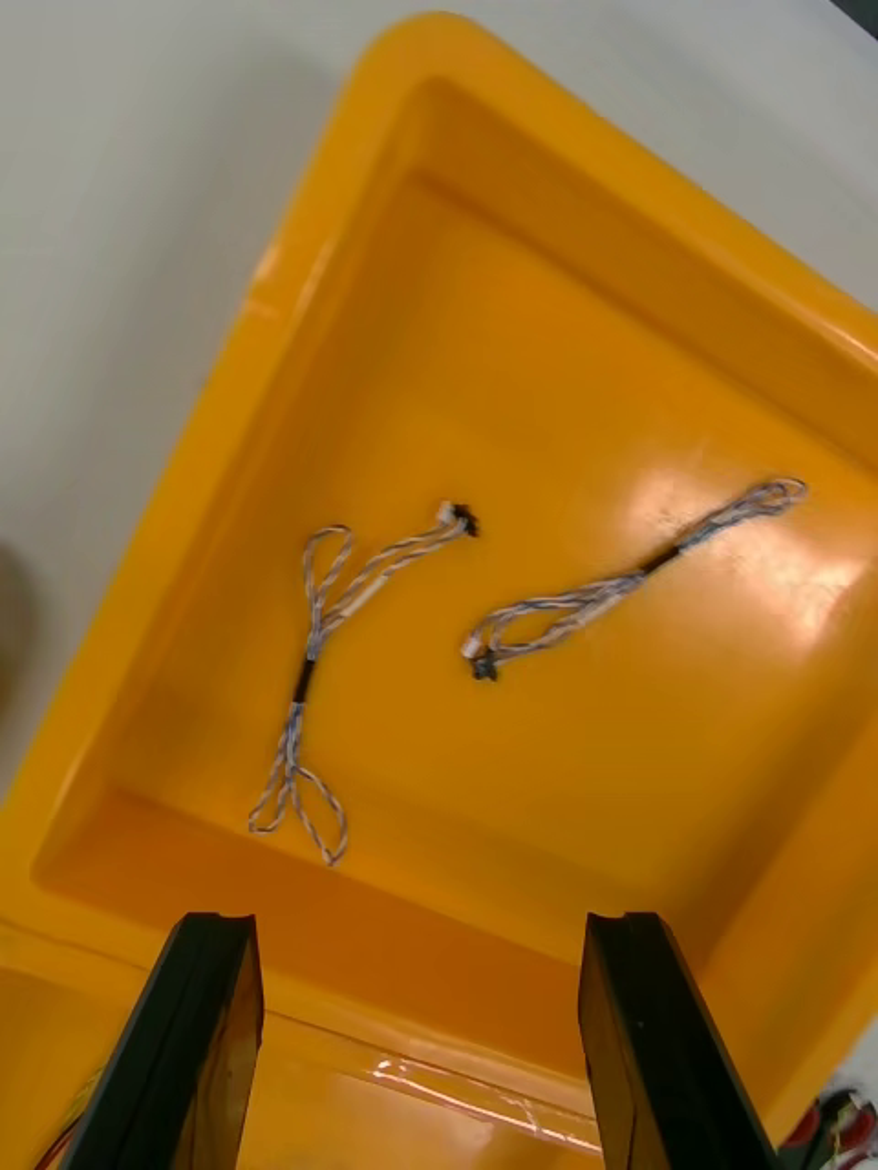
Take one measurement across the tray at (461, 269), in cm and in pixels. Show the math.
True size ≈ 30.2 cm
Edge pixels: (379, 1035), (757, 233)
Apparent size = √((757 - 379)² + (1035 - 233)²) = 887 px
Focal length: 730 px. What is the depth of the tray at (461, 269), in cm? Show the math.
Depth = focal length × true size / apparent size = 730 × 30.2 / 887 = 24.9 cm
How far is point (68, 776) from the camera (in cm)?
22.7
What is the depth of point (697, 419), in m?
0.294
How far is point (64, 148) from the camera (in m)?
0.242
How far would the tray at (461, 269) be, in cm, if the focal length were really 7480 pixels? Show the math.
Depth = focal length × true size / apparent size = 7480 × 30.2 / 887 = 254.7 cm
